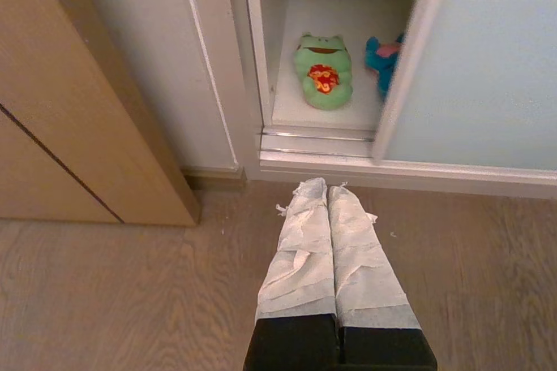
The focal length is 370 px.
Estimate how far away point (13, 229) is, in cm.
77.5
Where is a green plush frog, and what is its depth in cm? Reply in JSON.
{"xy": [322, 60], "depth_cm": 76.8}
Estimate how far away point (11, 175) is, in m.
0.587
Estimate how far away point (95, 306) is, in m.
0.703
